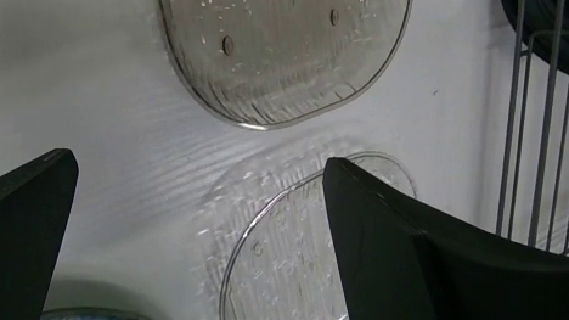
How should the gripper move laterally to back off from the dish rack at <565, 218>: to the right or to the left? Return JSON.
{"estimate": "left"}
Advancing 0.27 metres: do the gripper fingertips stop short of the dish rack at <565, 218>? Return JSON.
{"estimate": false}
